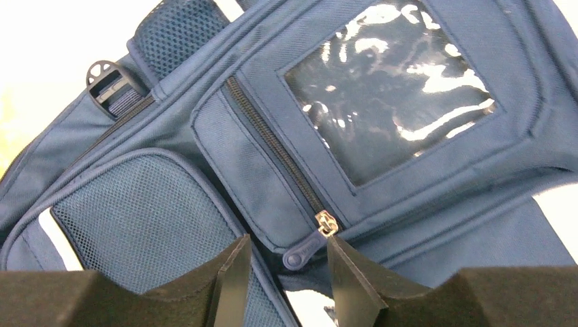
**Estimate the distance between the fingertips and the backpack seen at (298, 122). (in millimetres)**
62

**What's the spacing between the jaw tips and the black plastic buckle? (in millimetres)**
141

